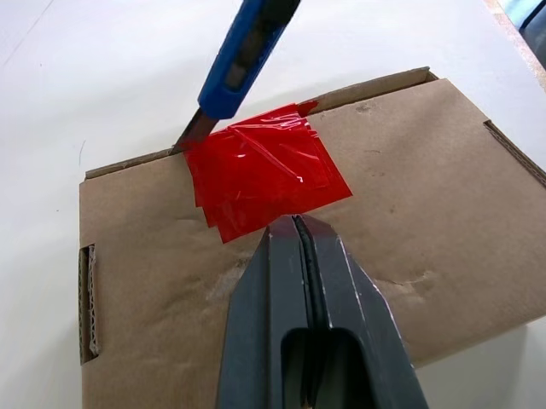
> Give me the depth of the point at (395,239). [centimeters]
It's 10.0 cm away.
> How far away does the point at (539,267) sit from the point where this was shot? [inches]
Maybe 3.6 in.
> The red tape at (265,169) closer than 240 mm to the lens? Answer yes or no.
yes
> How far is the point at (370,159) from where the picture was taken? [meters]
It's 0.117 m away.
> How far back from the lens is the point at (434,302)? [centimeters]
About 8.9 cm.
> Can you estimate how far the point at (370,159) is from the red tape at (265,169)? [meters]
The distance is about 0.037 m.
